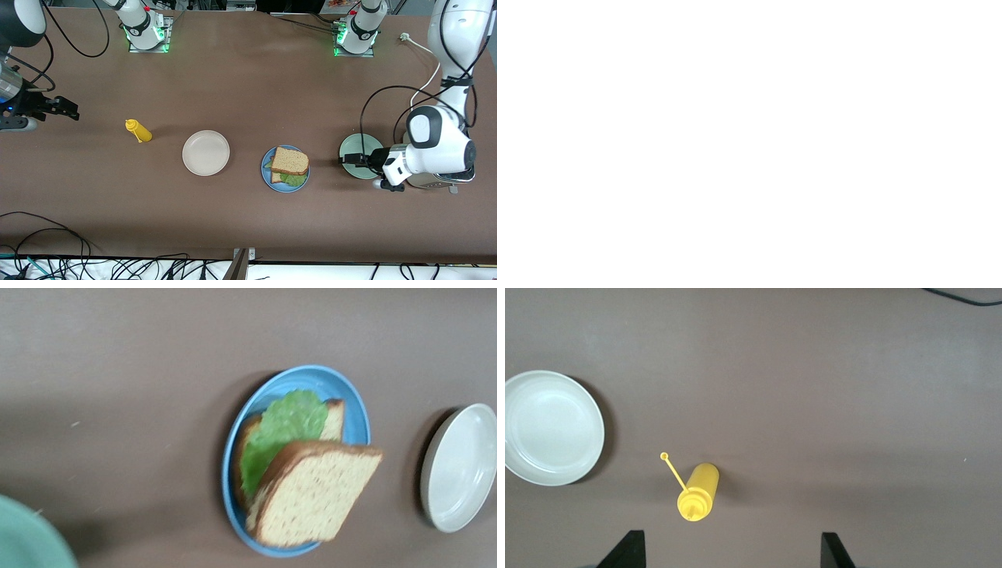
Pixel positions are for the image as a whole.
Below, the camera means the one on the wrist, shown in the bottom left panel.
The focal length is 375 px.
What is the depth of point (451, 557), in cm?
65.8
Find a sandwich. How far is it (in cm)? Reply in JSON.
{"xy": [312, 495], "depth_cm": 34.7}
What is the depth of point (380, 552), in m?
0.539
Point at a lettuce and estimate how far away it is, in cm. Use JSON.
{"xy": [282, 427], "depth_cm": 35.3}
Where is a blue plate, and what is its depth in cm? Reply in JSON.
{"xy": [306, 374], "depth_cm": 38.3}
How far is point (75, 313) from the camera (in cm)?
27.3
